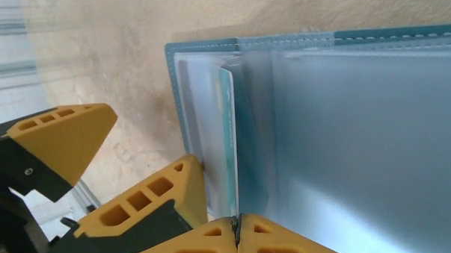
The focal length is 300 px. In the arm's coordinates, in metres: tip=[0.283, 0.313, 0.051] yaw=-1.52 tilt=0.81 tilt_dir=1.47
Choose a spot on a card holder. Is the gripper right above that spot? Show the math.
Card holder: at (206, 46)
Spot straight below the gripper: (307, 186)
Offset right in the image ≈ -0.064 m
Offset up in the image ≈ 0.050 m
Image right, in the arm's axes = (cos(yaw), sin(yaw)) = (cos(-1.52), sin(-1.52)) = (0.051, -0.999)
Image up, in the arm's axes = (-sin(yaw), cos(yaw)) = (0.999, 0.051)
Move = offset right × image right + offset up × image up = -0.064 × (0.051, -0.999) + 0.050 × (0.999, 0.051) = (0.047, 0.066) m
Goal = tip + move = (0.283, 0.313) + (0.047, 0.066) = (0.330, 0.379) m
Distance to move = √(0.047² + 0.066²) = 0.081 m
Lined up (within 0.02 m)? 0.081 ≥ 0.02, so no
